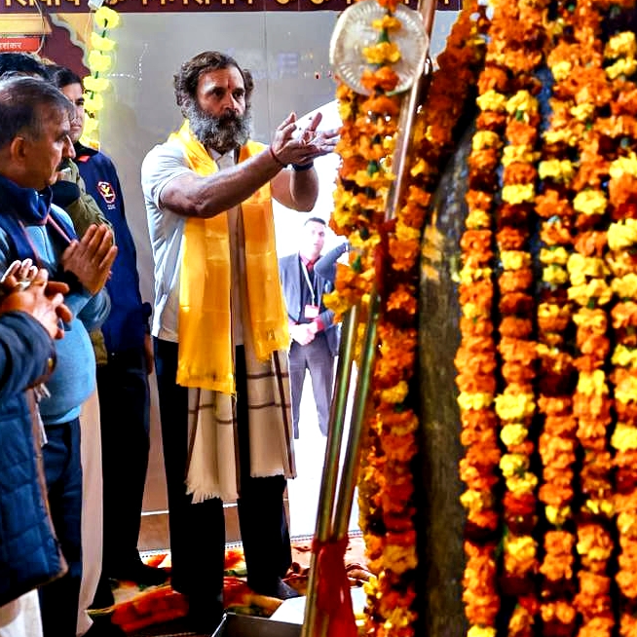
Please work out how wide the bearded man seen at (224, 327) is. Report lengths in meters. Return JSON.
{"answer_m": 0.41}
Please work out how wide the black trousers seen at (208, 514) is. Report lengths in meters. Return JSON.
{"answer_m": 0.36}
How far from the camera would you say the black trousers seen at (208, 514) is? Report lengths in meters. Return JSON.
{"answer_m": 4.73}
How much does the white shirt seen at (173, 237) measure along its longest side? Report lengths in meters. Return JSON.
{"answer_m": 0.66}
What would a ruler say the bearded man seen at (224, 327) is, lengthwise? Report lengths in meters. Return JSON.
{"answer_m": 1.74}
